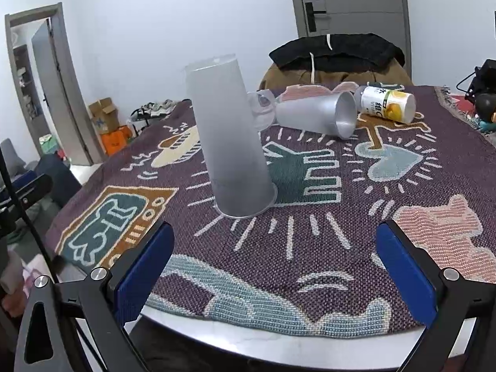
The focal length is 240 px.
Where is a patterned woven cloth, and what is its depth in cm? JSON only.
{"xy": [299, 268], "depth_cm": 21.2}
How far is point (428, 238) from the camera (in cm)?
20.1
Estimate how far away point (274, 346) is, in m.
0.15
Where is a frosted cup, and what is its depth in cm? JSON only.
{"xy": [244, 190], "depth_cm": 27.6}
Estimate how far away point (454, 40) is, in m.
0.89
